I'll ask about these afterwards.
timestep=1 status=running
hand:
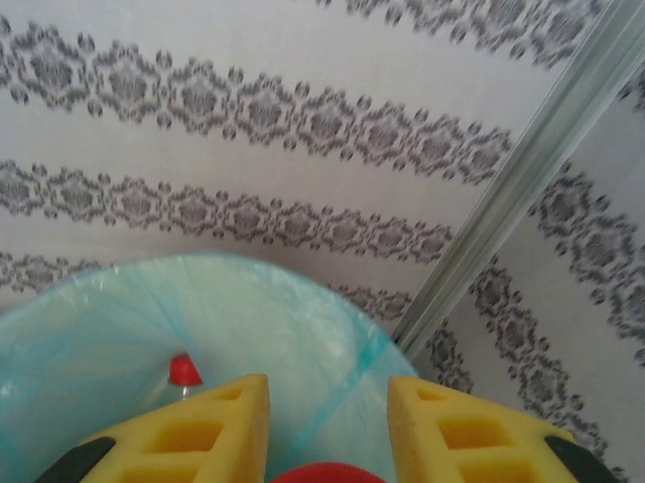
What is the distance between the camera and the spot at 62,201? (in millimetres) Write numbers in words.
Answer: four hundred seventeen millimetres
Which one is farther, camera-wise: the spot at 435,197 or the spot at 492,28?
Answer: the spot at 435,197
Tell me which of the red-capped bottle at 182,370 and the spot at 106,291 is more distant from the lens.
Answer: the red-capped bottle at 182,370
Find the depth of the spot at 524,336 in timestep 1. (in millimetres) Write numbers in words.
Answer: four hundred twenty-one millimetres
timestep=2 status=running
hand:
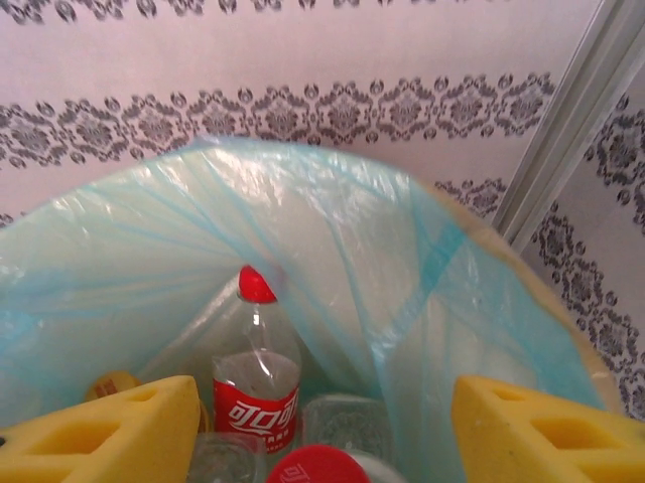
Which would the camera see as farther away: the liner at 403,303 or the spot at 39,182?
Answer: the spot at 39,182
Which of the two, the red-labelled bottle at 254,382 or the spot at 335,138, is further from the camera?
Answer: the spot at 335,138
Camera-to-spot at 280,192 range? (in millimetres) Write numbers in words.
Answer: two hundred fifteen millimetres
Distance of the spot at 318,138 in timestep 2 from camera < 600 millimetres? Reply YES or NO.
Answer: YES
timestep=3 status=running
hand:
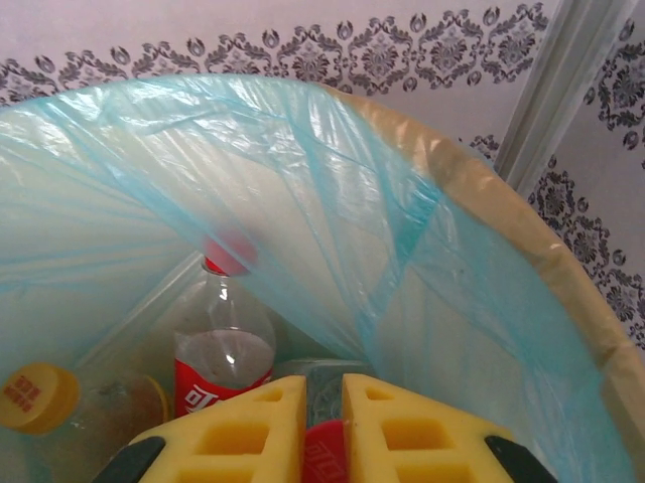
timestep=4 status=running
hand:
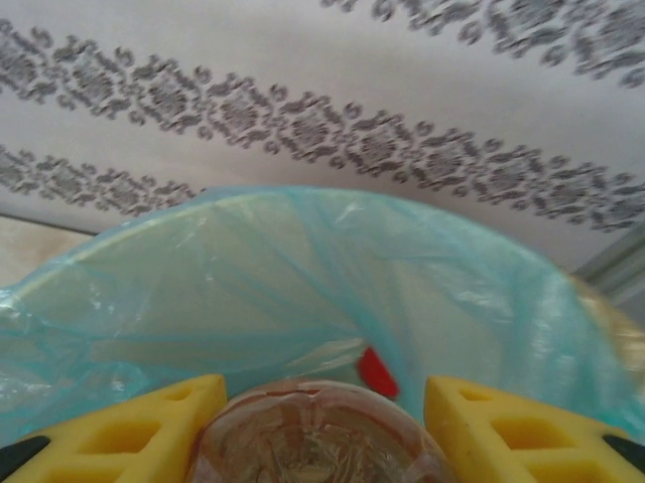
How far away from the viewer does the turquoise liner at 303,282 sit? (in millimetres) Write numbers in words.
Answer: one hundred seventy-six millimetres
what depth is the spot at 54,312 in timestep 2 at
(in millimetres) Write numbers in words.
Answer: one hundred eighty-seven millimetres
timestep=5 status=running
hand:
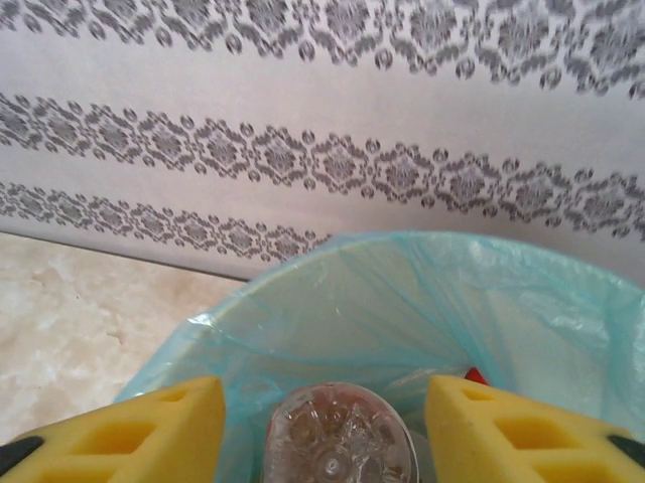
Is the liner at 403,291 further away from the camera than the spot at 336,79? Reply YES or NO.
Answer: NO
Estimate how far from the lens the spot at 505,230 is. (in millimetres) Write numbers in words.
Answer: three hundred ninety-five millimetres
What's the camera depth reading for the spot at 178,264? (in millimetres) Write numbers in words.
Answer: five hundred fifty-six millimetres
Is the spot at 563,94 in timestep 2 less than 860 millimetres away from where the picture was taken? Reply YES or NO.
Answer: YES
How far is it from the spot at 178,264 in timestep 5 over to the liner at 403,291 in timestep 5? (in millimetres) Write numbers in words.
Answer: four hundred thirty millimetres
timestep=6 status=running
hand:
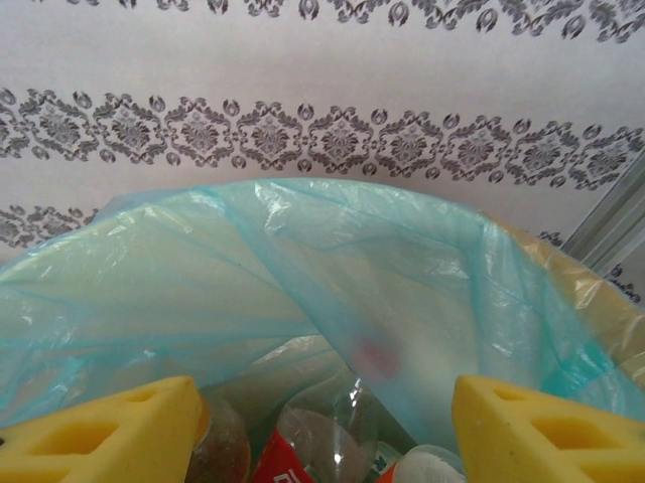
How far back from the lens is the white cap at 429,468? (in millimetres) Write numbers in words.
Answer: two hundred seven millimetres
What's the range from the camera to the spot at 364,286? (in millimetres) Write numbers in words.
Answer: one hundred eighty-seven millimetres
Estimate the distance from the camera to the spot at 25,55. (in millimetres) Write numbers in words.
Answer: two hundred eighty-six millimetres
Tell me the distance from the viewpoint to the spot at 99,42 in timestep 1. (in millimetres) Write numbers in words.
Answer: three hundred seventeen millimetres
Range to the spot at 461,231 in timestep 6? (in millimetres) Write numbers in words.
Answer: one hundred sixty millimetres
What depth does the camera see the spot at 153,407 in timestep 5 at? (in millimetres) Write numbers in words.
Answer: seventy-four millimetres
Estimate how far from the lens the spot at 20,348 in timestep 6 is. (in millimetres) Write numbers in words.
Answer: one hundred thirty millimetres
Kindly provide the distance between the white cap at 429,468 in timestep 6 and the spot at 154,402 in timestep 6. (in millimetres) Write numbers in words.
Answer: one hundred eighty millimetres
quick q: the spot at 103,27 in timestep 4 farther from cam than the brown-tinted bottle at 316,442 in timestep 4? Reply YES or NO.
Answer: YES
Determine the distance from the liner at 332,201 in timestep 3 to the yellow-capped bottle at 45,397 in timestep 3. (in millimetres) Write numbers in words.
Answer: one hundred sixty-two millimetres
